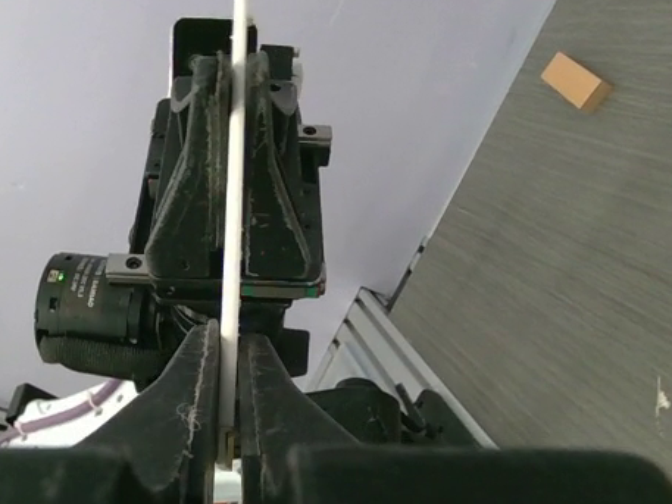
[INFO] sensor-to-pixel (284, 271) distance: 21.2 cm
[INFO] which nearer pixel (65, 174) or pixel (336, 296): pixel (65, 174)
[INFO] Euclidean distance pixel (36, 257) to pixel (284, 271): 52.5 cm
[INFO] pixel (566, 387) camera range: 46.3 cm
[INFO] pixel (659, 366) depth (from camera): 40.9 cm
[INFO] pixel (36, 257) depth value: 64.1 cm
